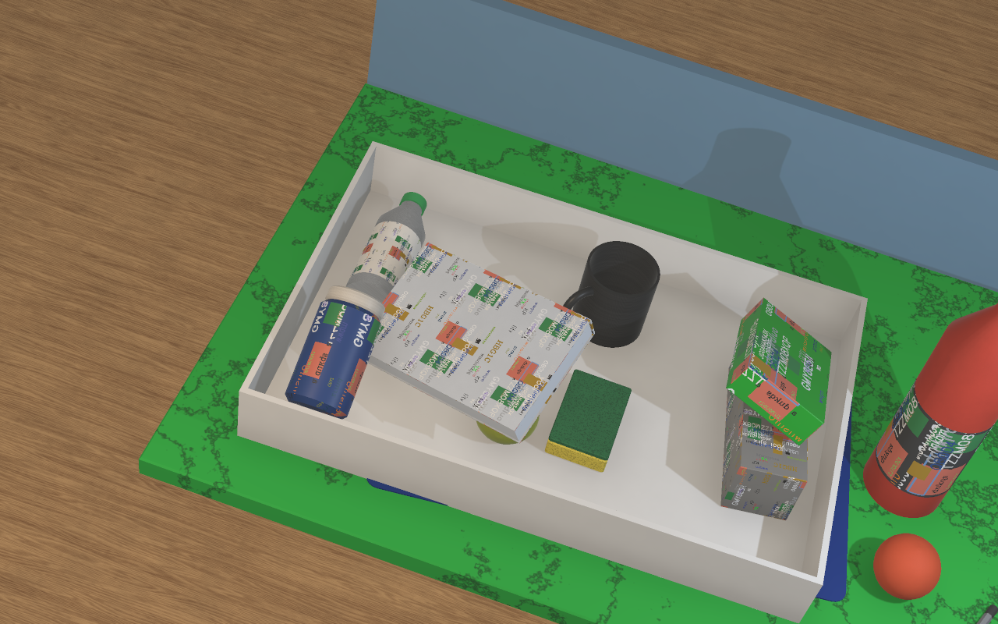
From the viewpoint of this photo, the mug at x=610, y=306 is 1.62 metres away.
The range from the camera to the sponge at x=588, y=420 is 1.56 metres.
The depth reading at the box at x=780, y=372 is 1.51 metres.
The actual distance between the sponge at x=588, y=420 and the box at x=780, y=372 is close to 0.21 metres.
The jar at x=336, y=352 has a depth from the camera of 1.48 metres.
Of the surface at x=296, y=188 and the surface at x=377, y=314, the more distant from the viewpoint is the surface at x=296, y=188.
